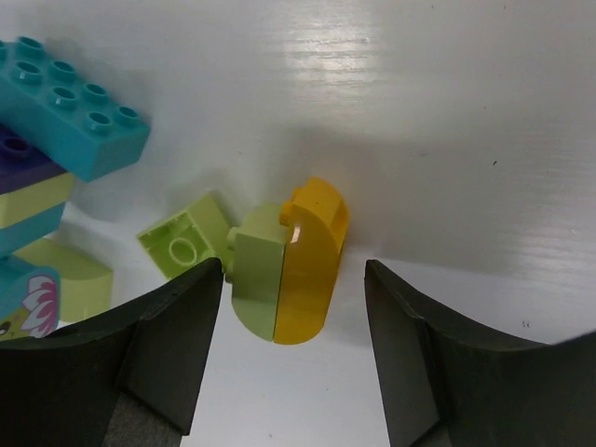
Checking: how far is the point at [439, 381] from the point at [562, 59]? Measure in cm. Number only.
11.0

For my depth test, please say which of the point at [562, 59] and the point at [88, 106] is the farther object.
point at [88, 106]

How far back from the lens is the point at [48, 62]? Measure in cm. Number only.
14.9

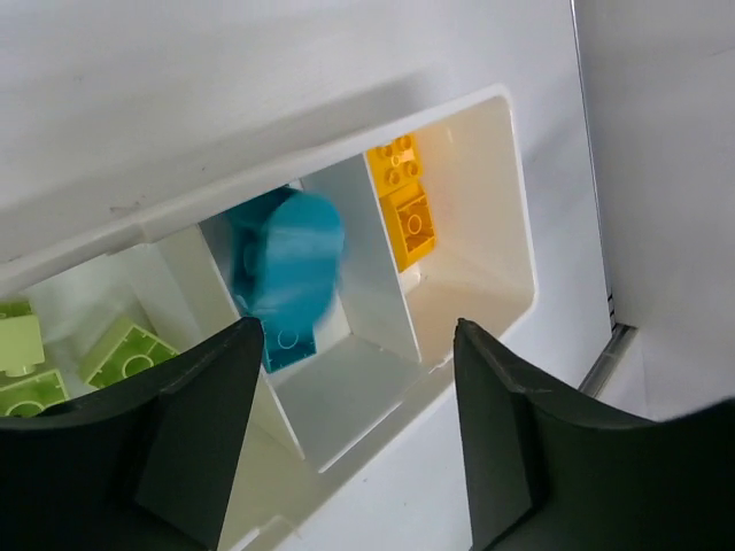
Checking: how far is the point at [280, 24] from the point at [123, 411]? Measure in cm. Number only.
23.8

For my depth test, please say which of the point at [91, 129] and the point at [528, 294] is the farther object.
point at [528, 294]

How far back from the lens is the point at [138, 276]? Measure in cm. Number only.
21.9

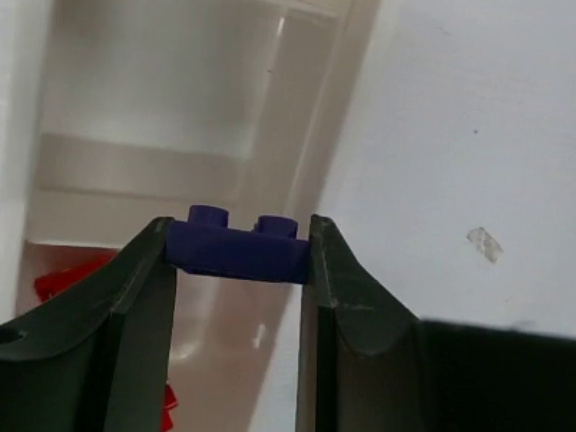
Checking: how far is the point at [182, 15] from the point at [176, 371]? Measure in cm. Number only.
12.9

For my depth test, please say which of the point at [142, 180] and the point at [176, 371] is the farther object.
point at [142, 180]

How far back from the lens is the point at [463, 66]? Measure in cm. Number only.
24.9

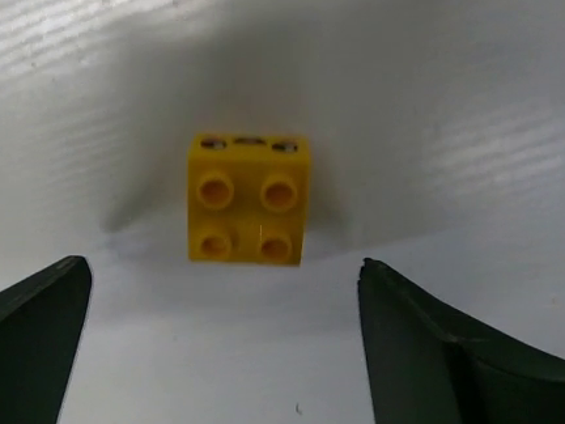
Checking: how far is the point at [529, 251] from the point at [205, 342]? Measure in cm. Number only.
11.0

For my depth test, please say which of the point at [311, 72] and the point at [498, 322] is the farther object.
point at [498, 322]

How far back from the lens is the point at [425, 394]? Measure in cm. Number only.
9.4

